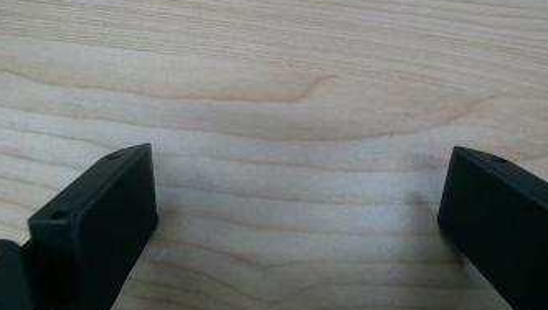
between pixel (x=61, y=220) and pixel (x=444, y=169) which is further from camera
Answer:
Pixel (x=444, y=169).
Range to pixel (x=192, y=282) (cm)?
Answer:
11.8 cm.
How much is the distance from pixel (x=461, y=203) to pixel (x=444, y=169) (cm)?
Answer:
4.7 cm.
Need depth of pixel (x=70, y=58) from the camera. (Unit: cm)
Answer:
15.1 cm.
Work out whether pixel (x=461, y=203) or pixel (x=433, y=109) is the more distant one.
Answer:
Pixel (x=433, y=109).
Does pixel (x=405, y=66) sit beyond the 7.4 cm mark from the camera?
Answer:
Yes.
